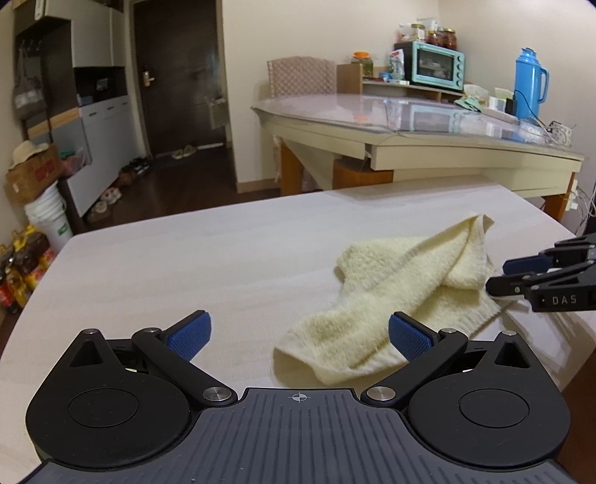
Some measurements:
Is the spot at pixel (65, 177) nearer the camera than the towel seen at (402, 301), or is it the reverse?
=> the towel seen at (402, 301)
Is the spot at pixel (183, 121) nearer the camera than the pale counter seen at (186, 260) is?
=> no
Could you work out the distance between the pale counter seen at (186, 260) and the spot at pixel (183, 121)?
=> about 3130mm
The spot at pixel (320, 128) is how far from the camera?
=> about 432mm
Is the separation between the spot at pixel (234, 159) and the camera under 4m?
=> yes
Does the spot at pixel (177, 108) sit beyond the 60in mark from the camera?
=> yes
